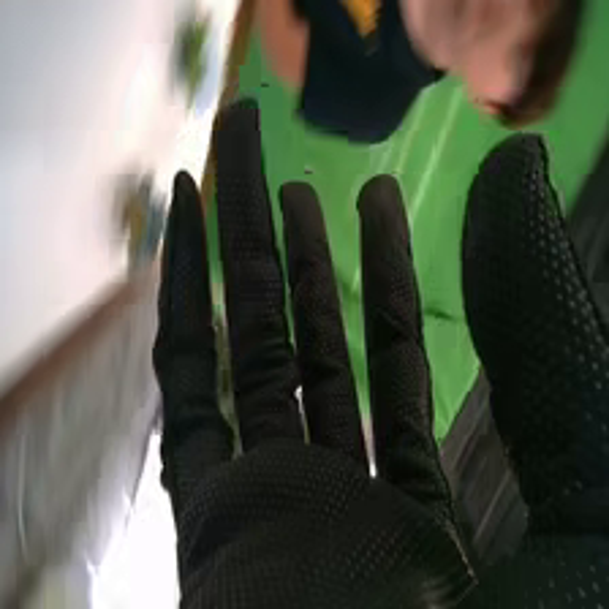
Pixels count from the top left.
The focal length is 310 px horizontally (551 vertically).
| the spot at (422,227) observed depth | 1.36 m. |
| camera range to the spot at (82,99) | 0.18 m. |
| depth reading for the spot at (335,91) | 0.70 m. |
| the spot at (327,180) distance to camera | 1.32 m. |
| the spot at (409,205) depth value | 1.34 m. |
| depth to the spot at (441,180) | 1.32 m. |
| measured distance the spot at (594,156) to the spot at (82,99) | 1.80 m. |
